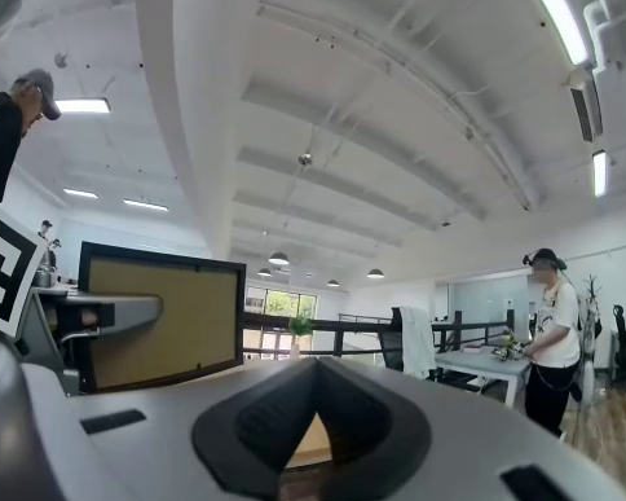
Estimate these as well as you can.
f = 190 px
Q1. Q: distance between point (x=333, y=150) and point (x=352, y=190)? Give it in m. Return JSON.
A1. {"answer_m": 0.979}

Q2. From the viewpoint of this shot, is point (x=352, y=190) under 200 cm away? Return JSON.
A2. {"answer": false}

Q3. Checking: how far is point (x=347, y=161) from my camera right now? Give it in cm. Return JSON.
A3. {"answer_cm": 334.5}

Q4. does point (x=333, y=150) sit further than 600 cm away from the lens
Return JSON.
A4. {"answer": false}

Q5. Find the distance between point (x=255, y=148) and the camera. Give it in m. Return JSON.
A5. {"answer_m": 3.298}

